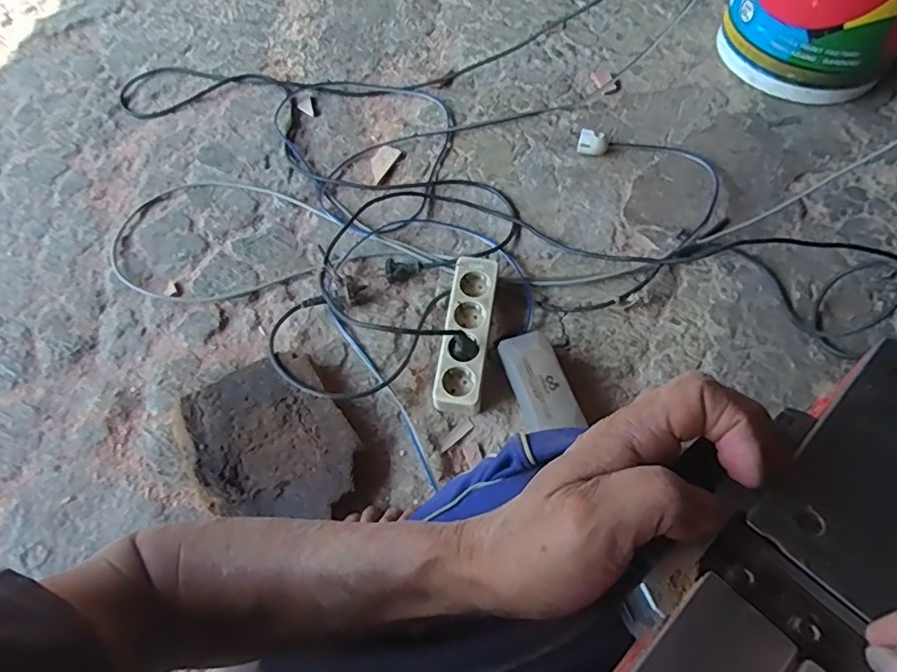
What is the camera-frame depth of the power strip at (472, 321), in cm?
74.0
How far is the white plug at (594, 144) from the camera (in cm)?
89.5
